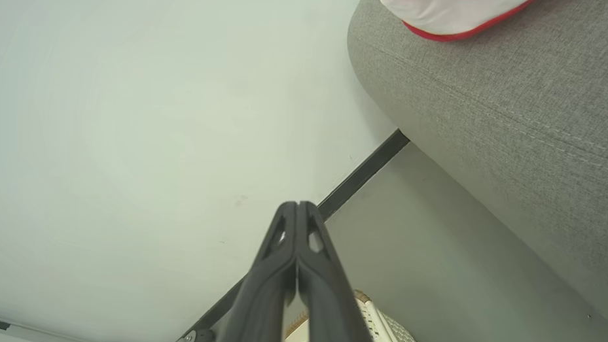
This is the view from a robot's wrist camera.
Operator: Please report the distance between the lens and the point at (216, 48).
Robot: Approximately 54.4 centimetres
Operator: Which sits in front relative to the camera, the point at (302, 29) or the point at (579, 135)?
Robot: The point at (579, 135)
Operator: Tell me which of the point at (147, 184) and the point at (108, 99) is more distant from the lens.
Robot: The point at (147, 184)
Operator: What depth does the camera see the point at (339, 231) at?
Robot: Approximately 73.1 centimetres
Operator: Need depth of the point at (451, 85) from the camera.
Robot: Approximately 25.6 centimetres
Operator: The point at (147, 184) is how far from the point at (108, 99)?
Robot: Approximately 17.7 centimetres
